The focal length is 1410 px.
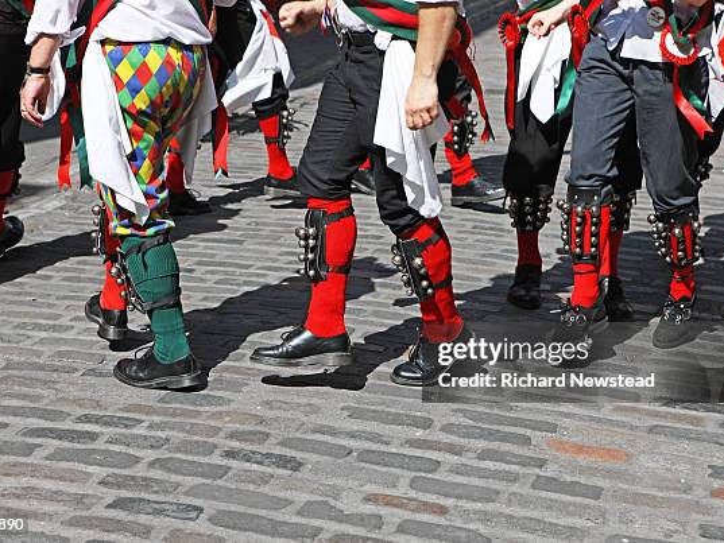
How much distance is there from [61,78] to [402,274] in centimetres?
140

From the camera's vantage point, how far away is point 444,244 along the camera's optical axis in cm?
503

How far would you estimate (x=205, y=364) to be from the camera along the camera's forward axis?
540 centimetres

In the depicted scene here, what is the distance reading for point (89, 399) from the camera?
4.97 meters

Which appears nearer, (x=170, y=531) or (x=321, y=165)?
(x=170, y=531)

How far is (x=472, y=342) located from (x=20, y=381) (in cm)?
169

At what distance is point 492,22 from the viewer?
1709 centimetres

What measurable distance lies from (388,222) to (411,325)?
40.3 inches

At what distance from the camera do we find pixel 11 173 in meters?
6.73

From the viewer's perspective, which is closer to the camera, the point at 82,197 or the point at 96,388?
the point at 96,388

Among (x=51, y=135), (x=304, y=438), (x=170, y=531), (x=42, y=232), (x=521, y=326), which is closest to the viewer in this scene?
(x=170, y=531)

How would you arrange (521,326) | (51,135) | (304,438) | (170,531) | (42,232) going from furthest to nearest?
(51,135)
(42,232)
(521,326)
(304,438)
(170,531)

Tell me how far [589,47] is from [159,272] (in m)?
1.89

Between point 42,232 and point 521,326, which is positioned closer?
point 521,326

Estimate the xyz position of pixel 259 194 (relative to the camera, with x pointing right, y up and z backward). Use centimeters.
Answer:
(-62, 46, -853)

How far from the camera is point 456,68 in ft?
16.2

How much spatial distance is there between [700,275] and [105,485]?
362 centimetres

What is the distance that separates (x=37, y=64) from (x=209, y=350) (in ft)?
4.53

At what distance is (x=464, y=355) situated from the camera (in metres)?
5.29

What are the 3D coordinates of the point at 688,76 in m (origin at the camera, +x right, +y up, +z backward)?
(1.22, 0.73, -5.29)

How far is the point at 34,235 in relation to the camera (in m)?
7.42

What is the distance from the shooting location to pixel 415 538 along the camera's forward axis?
3890 millimetres

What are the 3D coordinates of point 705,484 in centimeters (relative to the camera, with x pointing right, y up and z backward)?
(106, -66, -437)
